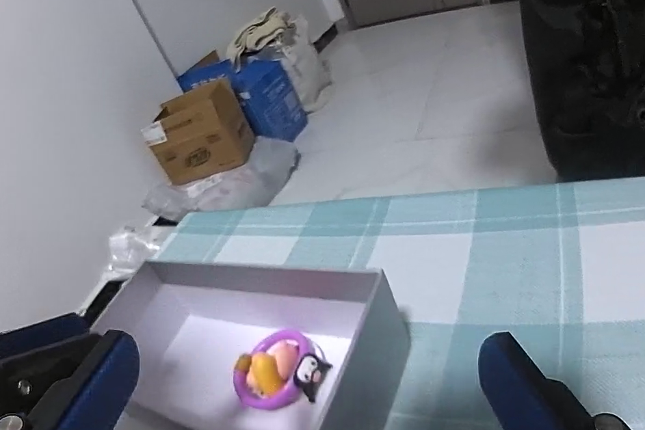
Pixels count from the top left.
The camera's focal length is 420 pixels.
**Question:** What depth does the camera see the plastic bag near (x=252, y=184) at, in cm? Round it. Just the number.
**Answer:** 117

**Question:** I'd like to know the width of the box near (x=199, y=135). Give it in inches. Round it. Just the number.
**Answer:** 11

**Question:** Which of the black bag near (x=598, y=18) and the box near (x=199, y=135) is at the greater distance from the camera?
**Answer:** box

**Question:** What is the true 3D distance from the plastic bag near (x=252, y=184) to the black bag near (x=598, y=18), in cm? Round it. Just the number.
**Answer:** 99

